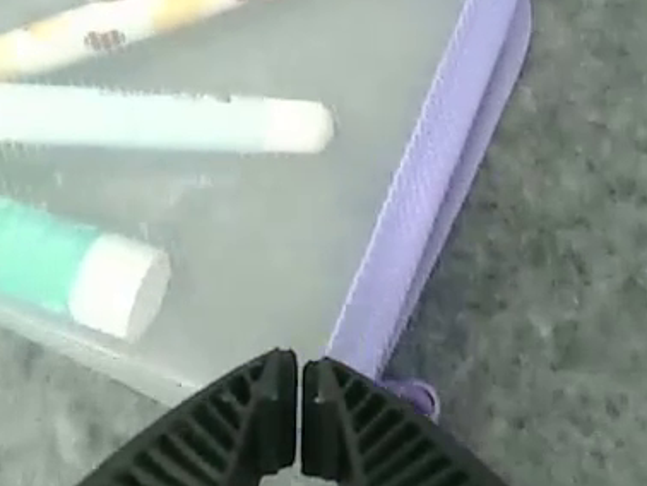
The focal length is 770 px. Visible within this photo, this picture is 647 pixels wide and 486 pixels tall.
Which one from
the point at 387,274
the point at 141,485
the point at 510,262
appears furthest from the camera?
the point at 510,262

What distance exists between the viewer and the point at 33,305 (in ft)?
0.529

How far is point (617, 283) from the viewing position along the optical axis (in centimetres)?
16.1

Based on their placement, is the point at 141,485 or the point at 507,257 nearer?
the point at 141,485

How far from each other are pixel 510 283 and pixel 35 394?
105 millimetres

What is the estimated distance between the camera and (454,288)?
165 millimetres

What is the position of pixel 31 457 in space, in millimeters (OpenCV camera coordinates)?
(-62, 46, 167)

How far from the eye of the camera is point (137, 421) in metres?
0.167

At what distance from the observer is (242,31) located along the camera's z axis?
0.598ft

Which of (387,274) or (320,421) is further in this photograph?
(387,274)

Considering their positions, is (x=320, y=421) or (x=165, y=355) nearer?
(x=320, y=421)

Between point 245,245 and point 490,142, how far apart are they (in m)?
0.059

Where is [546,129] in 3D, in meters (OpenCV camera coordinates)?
(0.050, -0.025, 0.170)

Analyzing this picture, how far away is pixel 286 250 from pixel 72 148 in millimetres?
52

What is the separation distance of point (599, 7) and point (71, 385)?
0.145m

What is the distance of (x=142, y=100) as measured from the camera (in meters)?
0.175

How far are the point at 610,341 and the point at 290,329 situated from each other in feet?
0.222

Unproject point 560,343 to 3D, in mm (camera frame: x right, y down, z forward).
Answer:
(50, 21, 160)

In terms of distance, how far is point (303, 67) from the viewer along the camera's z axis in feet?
0.589

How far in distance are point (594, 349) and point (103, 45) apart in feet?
0.421

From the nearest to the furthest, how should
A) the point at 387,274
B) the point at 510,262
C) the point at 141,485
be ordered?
the point at 141,485 < the point at 387,274 < the point at 510,262

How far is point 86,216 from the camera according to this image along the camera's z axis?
0.171 meters

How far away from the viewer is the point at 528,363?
6.30 inches
